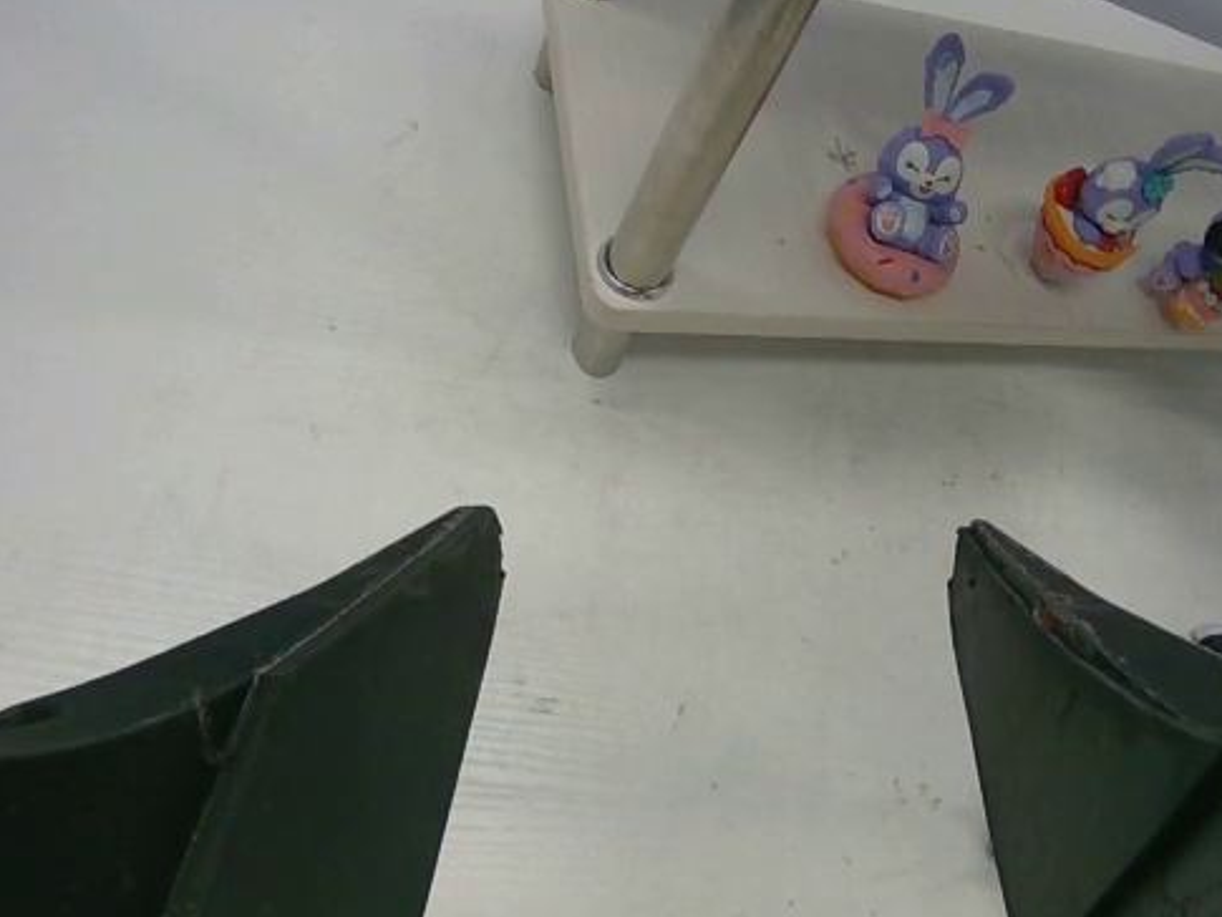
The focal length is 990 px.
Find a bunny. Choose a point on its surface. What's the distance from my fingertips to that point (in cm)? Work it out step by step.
Where the fingertips would meet: pixel (722, 538), depth ≈ 14.9 cm
Bunny: pixel (1122, 192), depth ≈ 41.0 cm
Forward = object depth - fingertip depth = 41.0 - 14.9 = 26.1 cm
Right of the fingertips ≈ 15.7 cm
Down from the fingertips ≈ -11.3 cm
Distance = √(forward² + right² + down²) = √(26.1² + 15.7² + (-11.3)²) = 32.5 cm
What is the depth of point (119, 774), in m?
0.061
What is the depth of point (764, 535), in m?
0.430
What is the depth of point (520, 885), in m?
0.335
